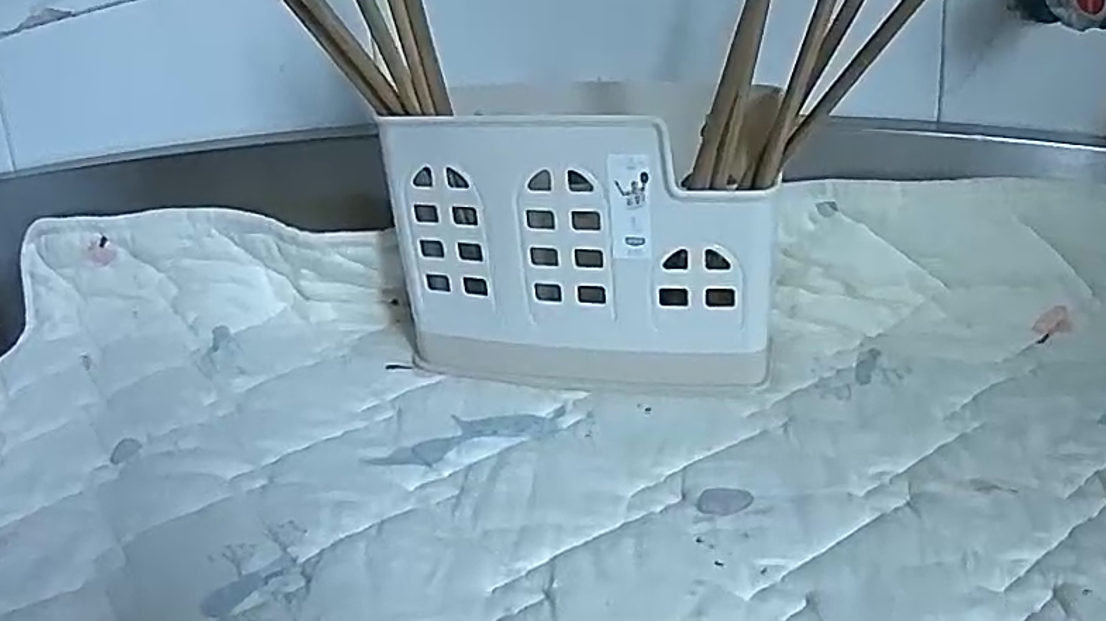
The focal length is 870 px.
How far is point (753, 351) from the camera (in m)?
0.425
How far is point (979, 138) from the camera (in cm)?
44.0
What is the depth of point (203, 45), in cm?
48.1
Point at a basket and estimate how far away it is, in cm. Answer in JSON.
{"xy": [558, 255], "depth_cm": 41.0}
